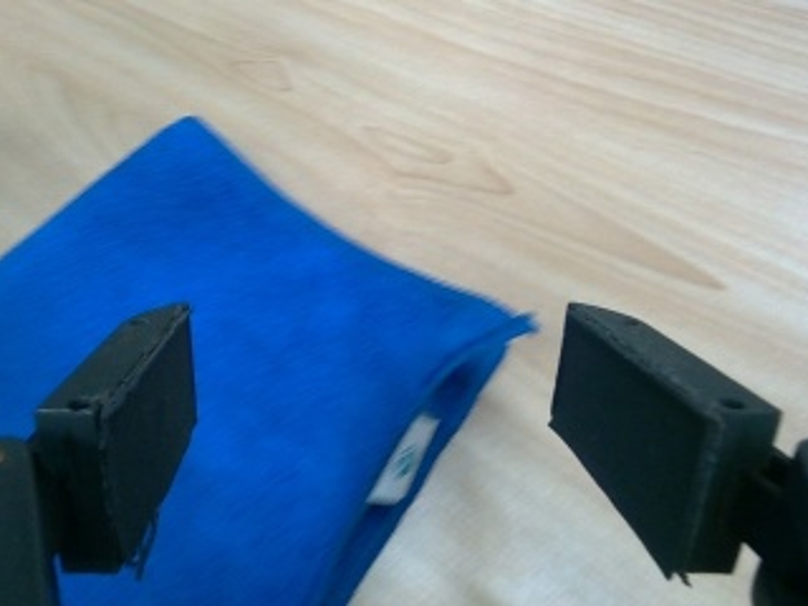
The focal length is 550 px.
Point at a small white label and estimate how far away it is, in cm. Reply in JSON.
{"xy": [405, 463], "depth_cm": 13.8}
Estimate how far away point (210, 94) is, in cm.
22.7
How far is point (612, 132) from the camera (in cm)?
20.7
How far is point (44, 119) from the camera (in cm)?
22.4
